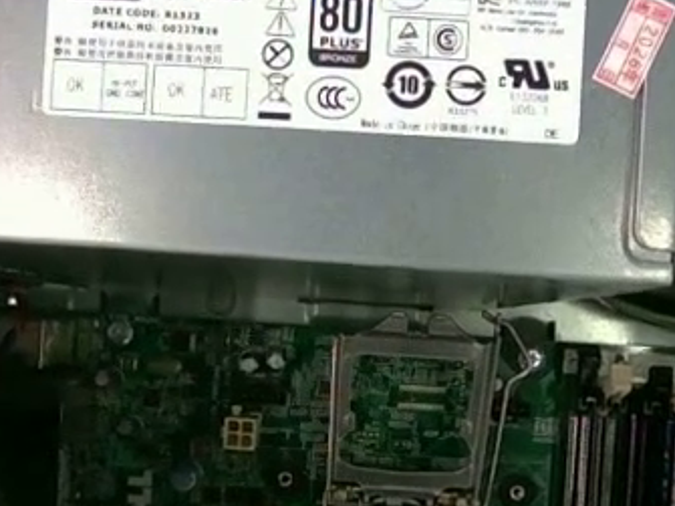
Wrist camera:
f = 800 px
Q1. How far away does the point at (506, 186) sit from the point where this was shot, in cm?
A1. 11.7 centimeters.

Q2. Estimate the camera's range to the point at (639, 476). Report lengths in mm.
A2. 246 millimeters.

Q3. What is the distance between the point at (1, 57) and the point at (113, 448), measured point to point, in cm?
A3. 16.4 centimeters.

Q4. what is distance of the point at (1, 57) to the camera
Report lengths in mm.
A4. 118 millimeters.

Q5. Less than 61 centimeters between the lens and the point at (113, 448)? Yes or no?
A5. Yes.

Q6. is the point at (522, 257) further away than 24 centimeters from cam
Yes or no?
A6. No.

